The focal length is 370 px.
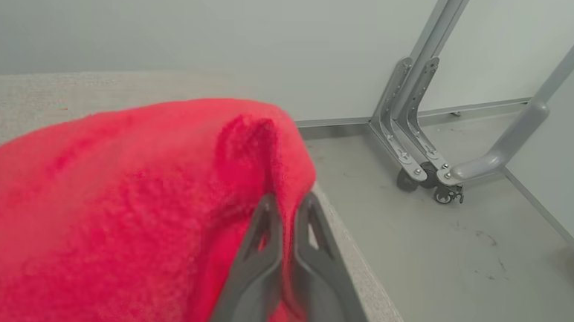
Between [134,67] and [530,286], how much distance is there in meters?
0.858

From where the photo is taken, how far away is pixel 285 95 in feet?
2.481

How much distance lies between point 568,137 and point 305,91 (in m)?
0.479

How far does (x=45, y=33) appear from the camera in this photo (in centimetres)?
50.8

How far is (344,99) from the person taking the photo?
82.5 centimetres

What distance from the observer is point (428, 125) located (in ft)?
3.365

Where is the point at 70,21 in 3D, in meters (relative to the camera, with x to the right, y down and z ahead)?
(-0.307, -0.198, 0.509)

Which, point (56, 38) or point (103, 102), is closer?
point (103, 102)

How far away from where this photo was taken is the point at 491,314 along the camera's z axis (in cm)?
66.7

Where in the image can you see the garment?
(67,242)

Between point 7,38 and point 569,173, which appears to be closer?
point 7,38

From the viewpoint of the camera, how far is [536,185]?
68.3cm

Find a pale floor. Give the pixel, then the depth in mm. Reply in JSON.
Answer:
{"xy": [474, 287], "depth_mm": 699}

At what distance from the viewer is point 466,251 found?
0.760m

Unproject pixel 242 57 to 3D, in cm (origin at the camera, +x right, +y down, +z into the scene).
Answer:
(-8.1, -18.5, 65.7)

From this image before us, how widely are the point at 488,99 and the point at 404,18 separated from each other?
1.453 feet

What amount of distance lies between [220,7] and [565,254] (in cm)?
89.6

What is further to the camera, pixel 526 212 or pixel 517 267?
pixel 526 212

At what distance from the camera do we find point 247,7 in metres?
0.594
